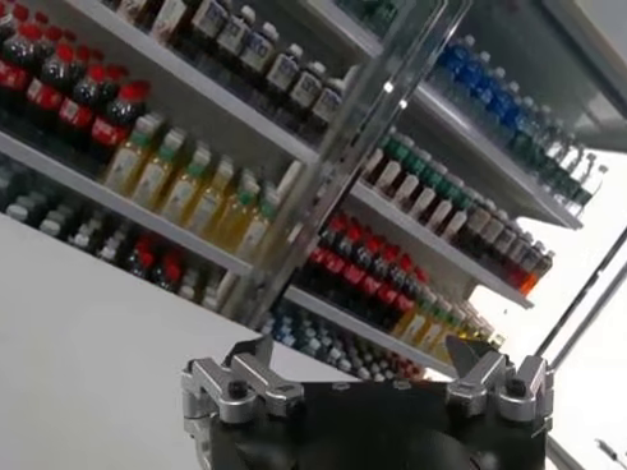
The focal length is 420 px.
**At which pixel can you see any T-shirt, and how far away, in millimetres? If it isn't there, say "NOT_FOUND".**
NOT_FOUND

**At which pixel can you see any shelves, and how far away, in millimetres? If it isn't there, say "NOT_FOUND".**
350,358, 1424 mm

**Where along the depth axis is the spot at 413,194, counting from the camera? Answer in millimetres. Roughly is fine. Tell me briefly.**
Estimated at 1303 mm.

